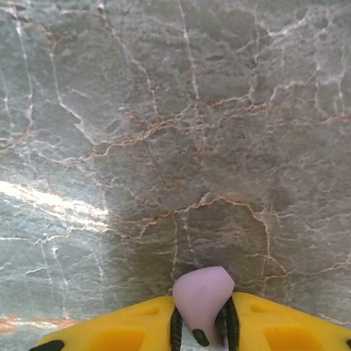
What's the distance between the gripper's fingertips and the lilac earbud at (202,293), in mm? approx 12 mm
